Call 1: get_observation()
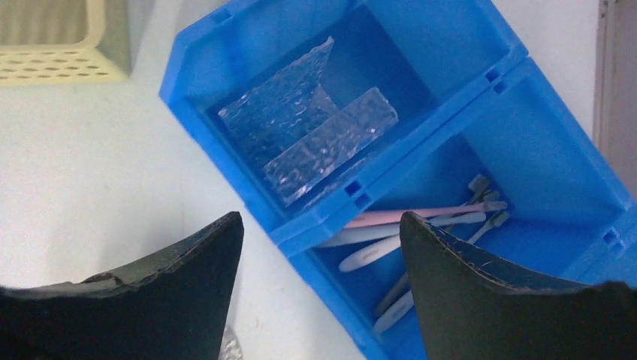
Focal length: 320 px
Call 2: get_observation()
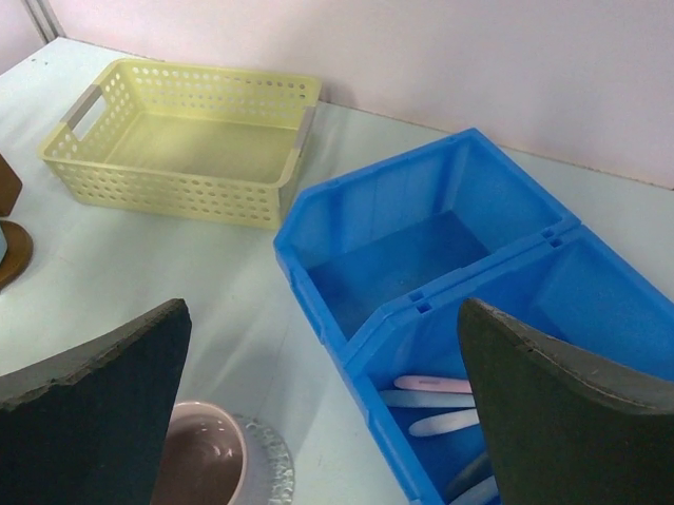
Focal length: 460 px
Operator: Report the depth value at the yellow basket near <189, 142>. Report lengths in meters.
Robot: 0.626 meters
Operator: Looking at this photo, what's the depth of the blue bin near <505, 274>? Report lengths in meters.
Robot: 0.366 meters
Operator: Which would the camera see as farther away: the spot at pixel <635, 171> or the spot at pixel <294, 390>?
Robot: The spot at pixel <635, 171>
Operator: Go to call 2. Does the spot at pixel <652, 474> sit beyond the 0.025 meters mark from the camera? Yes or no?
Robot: Yes
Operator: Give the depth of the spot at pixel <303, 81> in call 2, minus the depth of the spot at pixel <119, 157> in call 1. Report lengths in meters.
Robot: 0.298 meters
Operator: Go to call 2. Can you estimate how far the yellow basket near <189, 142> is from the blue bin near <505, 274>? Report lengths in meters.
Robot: 0.462 meters
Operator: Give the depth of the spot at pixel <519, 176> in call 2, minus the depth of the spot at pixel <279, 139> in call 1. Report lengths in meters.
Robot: 0.118 meters
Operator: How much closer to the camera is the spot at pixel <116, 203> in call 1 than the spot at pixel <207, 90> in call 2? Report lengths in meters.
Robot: 0.337 meters
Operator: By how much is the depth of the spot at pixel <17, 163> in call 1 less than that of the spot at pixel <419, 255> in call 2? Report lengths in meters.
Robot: 0.220 meters
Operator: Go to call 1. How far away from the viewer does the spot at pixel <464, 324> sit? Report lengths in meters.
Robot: 0.082 meters
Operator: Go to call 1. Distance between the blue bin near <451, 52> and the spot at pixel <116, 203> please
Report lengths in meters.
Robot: 0.331 meters
